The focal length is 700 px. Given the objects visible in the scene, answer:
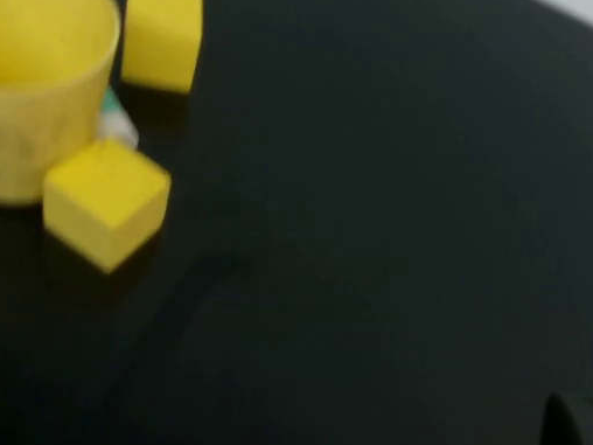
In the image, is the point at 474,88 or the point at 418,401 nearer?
the point at 418,401

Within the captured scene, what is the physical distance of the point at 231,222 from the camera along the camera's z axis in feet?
1.092

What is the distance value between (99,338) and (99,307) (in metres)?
0.014

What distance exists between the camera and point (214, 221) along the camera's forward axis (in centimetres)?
33.0

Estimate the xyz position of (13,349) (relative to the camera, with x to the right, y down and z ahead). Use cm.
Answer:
(-10.5, 4.8, 26.4)

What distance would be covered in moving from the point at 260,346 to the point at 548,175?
226 mm

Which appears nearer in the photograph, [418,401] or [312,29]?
[418,401]

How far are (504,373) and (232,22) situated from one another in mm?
250

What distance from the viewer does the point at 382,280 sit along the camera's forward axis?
0.340m

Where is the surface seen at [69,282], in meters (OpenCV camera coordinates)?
(-0.092, 0.024, 0.288)

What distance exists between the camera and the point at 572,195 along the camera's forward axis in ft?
1.388

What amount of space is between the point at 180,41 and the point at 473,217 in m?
0.180

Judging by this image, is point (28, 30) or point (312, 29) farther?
point (312, 29)

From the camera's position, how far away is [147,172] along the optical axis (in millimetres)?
297

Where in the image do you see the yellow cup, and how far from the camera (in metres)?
[18, 68], 0.316 metres

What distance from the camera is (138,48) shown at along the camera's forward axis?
0.355m

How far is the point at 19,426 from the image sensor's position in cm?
24.8

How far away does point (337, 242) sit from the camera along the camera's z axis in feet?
1.134
